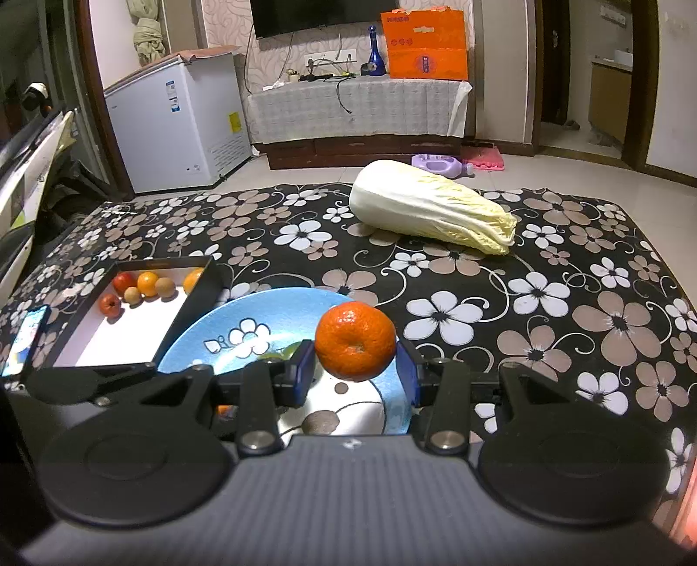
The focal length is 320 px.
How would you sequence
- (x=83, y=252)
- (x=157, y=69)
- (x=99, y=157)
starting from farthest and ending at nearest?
(x=99, y=157) → (x=157, y=69) → (x=83, y=252)

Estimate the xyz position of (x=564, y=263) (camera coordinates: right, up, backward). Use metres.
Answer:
(0.250, 0.005, -0.326)

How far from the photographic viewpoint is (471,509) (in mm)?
37

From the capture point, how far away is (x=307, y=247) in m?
0.41

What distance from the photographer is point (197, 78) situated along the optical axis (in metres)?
1.49

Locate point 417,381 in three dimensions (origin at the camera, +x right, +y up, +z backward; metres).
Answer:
(0.020, -0.035, -0.096)

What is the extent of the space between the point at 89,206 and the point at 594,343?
5.784 feet

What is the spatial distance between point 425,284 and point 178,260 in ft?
0.93

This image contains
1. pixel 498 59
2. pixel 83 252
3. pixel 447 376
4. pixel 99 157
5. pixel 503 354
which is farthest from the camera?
pixel 99 157

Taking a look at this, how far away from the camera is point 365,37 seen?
1.64 meters

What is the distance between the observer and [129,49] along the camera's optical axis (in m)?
1.57

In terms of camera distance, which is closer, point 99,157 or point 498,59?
point 498,59

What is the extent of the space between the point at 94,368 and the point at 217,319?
146mm

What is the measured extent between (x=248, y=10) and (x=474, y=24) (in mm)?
1464

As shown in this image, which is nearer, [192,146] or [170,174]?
[192,146]

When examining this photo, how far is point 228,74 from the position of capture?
174.3 centimetres

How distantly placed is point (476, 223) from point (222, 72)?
205.7cm

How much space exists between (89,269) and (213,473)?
23.40 inches

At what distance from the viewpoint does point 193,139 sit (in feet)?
5.36

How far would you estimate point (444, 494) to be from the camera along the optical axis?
0.135 feet

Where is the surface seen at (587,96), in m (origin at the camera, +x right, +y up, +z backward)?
(2.348, 1.733, -2.271)

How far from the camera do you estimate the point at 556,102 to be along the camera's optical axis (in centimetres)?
236.7

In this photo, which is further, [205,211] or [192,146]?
[192,146]
